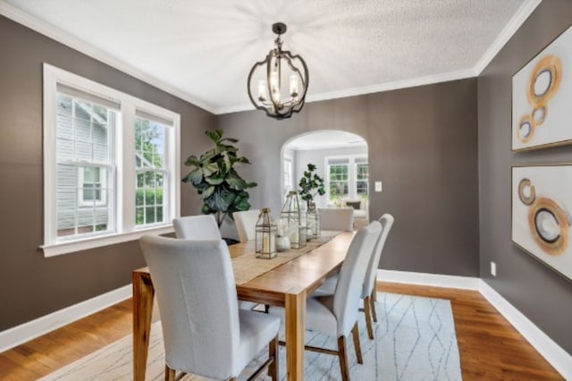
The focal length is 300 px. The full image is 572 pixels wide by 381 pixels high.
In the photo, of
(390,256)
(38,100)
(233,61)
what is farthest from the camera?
(390,256)

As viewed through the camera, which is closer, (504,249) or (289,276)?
(289,276)

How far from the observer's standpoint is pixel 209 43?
8.98 feet

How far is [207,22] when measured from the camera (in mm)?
2406

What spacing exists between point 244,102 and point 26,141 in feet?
8.99

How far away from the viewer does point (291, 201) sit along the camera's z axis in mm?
2477

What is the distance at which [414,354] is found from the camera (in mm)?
2123

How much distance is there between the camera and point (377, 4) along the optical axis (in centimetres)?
217

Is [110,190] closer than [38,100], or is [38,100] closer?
[38,100]

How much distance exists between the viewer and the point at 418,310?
2871 millimetres

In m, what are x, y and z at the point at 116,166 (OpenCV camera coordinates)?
(-1.83, -0.26, 3.21)

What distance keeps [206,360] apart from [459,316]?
8.09 ft

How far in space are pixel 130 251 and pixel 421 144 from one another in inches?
144

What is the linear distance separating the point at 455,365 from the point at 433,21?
2576 millimetres

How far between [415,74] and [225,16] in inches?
91.6

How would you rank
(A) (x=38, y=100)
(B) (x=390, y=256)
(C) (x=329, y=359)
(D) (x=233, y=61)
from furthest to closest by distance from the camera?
(B) (x=390, y=256) > (D) (x=233, y=61) > (A) (x=38, y=100) > (C) (x=329, y=359)

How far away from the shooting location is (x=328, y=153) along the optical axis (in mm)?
9758

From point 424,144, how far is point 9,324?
4.35 meters

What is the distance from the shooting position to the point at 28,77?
7.89 ft

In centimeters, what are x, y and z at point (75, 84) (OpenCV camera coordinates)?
(-194, -98, 274)

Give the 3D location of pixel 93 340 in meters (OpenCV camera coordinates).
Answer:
(-1.53, 1.19, 2.35)

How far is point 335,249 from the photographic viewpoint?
2.22m

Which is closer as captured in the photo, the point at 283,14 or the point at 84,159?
the point at 283,14
